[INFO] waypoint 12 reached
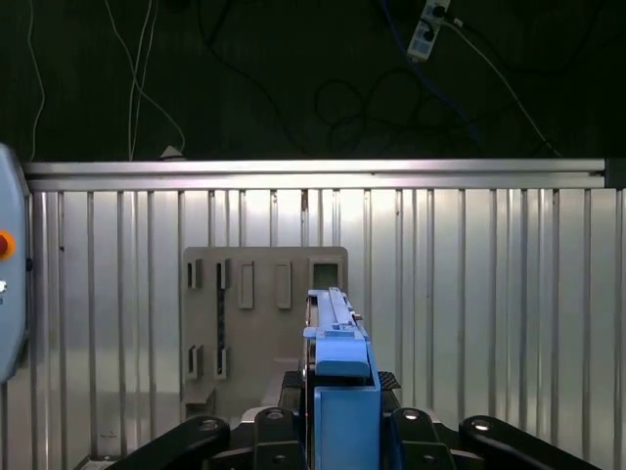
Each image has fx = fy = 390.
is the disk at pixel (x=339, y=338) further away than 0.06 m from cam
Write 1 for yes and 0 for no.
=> 1
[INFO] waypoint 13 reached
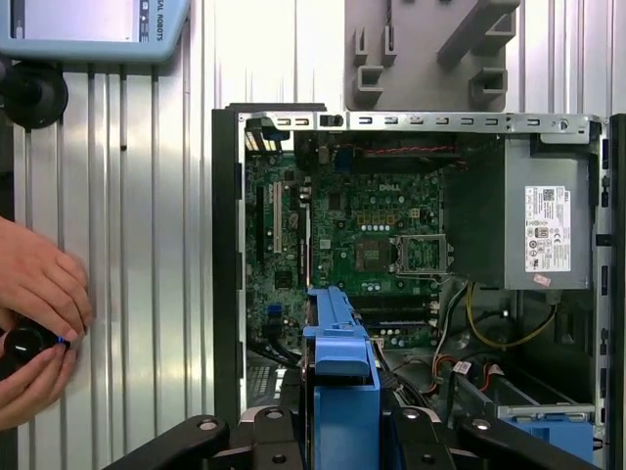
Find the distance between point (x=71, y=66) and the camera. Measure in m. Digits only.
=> 0.491
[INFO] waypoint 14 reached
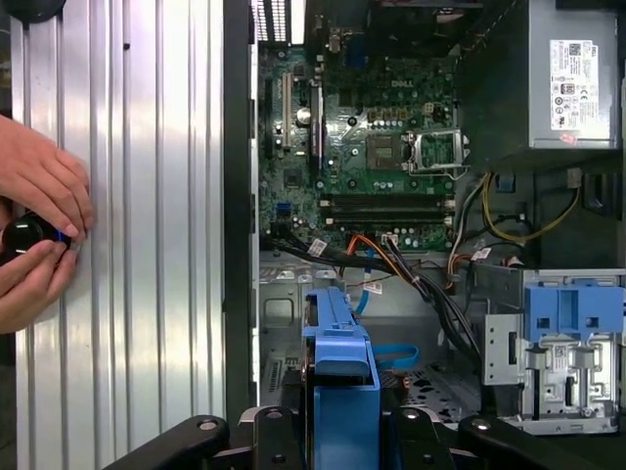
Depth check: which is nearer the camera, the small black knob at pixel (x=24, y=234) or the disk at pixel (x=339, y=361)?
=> disk
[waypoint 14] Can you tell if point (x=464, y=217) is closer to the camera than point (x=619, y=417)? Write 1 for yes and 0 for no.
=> 0
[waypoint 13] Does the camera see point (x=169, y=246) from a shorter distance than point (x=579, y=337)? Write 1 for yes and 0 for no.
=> 0
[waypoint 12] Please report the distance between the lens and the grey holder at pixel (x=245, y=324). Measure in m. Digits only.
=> 0.490
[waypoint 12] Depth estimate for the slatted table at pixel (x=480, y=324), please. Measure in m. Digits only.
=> 0.492
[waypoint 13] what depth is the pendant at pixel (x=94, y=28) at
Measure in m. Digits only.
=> 0.459
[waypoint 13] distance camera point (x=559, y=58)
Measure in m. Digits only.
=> 0.508
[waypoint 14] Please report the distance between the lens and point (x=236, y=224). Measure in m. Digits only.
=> 0.310
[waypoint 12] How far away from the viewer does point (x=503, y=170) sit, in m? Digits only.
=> 0.488
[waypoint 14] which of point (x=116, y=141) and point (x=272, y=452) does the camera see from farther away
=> point (x=116, y=141)
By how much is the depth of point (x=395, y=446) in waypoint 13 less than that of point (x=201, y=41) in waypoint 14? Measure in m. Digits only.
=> 0.379
